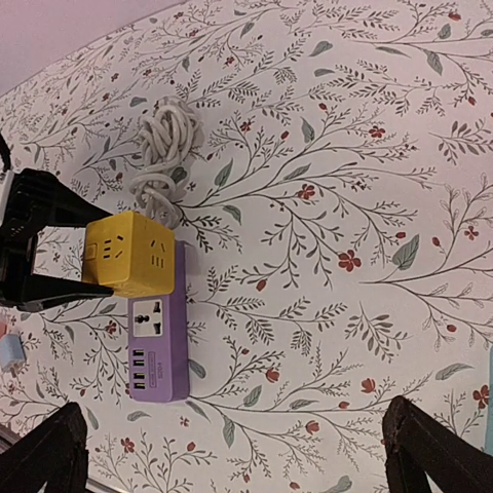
### If the gripper must move toward the cube at pixel <128, 255>, should it shift left or right in the camera image?
left

### Would a small move of the gripper to the camera's right take it farther from the cube at pixel <128, 255>?
yes

### Which gripper side, right or left, should face away from the strip for a sideways push, as the camera sees it?
right

### Ranking the objects by how close they appear to the image's bottom edge, closest first, does the strip rank above the cube at pixel <128, 255>?
yes

